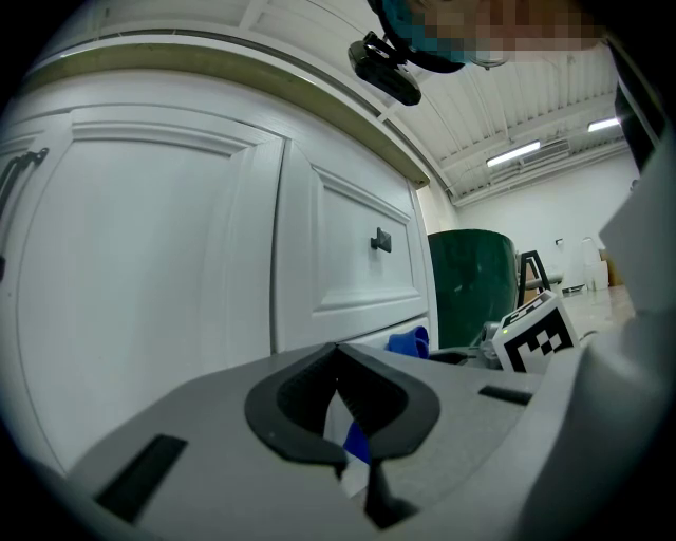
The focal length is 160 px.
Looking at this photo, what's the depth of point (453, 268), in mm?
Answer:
Looks like 559 millimeters.
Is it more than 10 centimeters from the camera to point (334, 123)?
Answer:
Yes.
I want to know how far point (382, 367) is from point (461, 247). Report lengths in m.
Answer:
Around 0.676 meters, point to point.
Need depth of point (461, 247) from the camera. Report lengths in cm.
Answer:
It's roughly 54.7 centimeters from the lens.
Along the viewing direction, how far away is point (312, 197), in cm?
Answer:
16.3 centimeters, roughly.
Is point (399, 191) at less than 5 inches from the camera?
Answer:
No.
